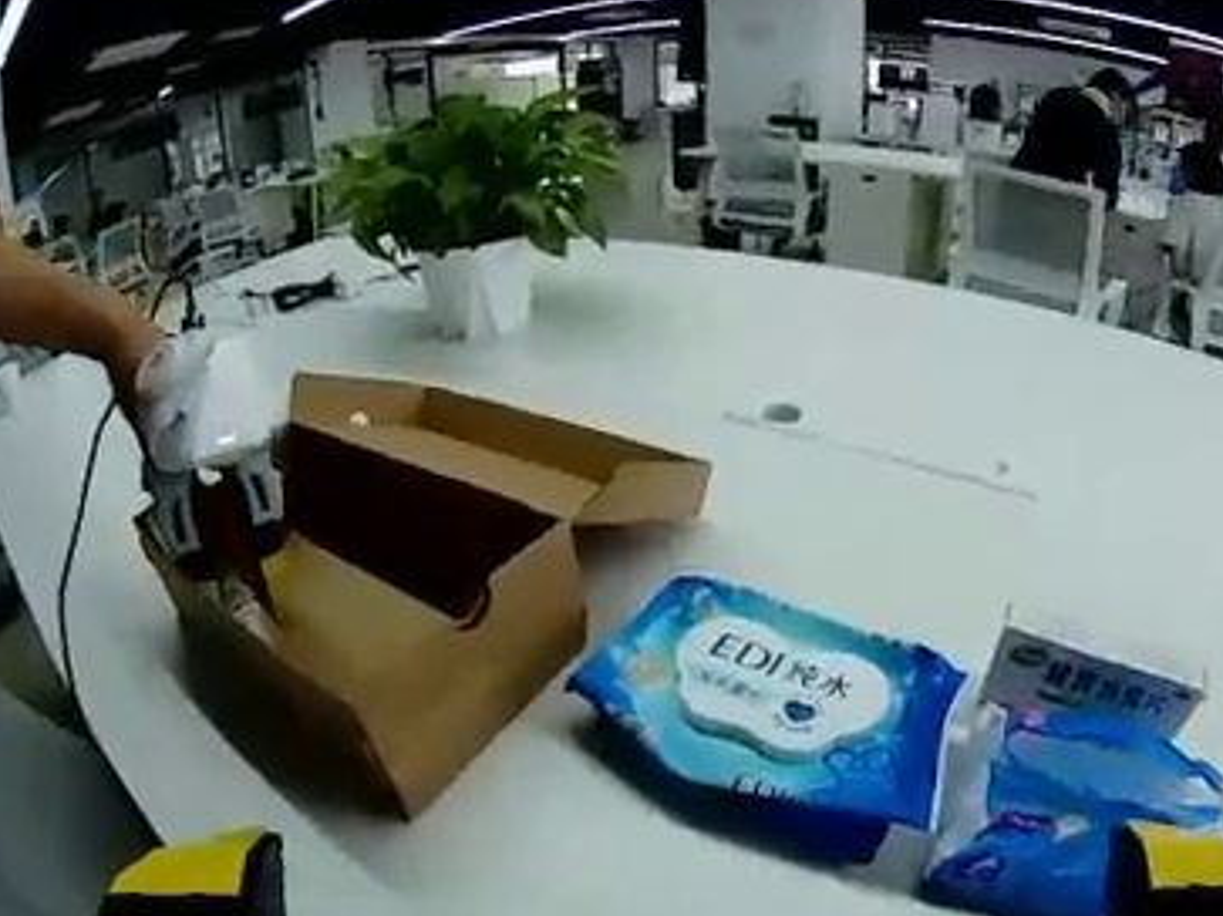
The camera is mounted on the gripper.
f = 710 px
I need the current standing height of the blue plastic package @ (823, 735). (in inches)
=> As it sits, the blue plastic package @ (823, 735) is 1.7 inches tall.
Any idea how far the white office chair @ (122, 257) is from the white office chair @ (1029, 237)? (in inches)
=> The white office chair @ (122, 257) and the white office chair @ (1029, 237) sit about 234.0 inches from each other.
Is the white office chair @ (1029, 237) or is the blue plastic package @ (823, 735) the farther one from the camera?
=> Between the blue plastic package @ (823, 735) and the white office chair @ (1029, 237), the one that lies farther from the camera is the white office chair.
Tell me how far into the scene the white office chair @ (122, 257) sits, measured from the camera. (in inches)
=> From the viewpoint of this photo, the white office chair @ (122, 257) is 153.0 inches away.
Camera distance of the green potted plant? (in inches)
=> Looking through the camera, the green potted plant is about 27.7 inches away.
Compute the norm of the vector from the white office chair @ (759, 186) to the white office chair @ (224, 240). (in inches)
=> The real-world distance between the white office chair @ (759, 186) and the white office chair @ (224, 240) is approximately 186.9 inches.
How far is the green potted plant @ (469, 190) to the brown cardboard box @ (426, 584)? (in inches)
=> Straight-line distance, the green potted plant @ (469, 190) to the brown cardboard box @ (426, 584): 19.2 inches.
